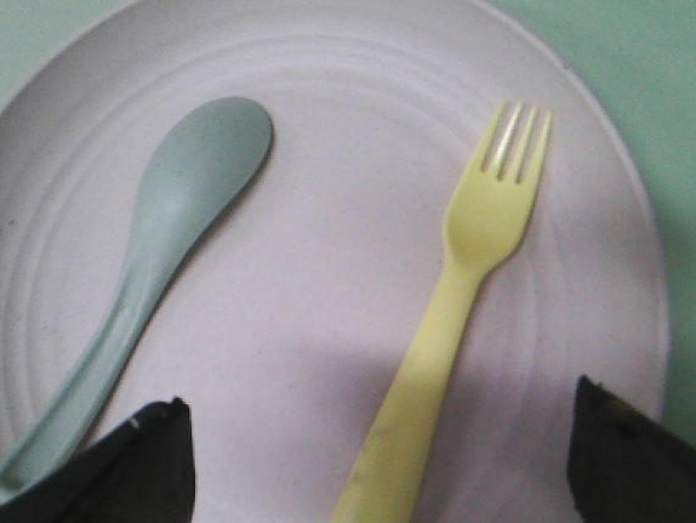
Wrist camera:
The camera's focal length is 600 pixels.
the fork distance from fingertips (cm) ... 11
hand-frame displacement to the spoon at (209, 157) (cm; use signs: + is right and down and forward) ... [-6, -4, 10]
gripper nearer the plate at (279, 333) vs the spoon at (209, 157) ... plate
